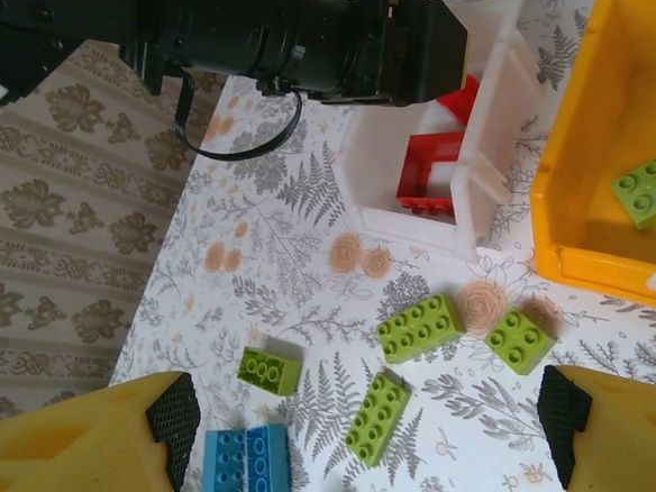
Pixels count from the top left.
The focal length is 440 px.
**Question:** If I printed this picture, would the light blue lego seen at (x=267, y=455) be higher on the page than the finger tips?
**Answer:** No.

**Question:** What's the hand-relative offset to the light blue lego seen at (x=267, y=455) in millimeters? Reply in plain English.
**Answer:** 84 millimeters left, 279 millimeters down and 193 millimeters forward in the hand's frame.

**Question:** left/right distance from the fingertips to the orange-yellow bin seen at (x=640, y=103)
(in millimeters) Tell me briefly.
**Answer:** Roughly 192 millimeters right for the orange-yellow bin seen at (x=640, y=103).

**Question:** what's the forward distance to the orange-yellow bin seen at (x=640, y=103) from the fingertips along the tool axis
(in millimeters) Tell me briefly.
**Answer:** Still 234 millimeters.

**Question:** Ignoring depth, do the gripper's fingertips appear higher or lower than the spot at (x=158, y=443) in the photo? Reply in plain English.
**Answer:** The gripper's fingertips are higher in the photo.

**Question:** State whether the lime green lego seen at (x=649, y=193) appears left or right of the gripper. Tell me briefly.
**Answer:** Right for the lime green lego seen at (x=649, y=193).

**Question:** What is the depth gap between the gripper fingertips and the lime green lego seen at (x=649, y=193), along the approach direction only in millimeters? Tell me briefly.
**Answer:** Approx. 173 millimeters.

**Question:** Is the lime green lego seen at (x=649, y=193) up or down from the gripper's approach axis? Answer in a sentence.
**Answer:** For pointing at the lime green lego seen at (x=649, y=193), the required vertical shift in the gripper's own frame is down.

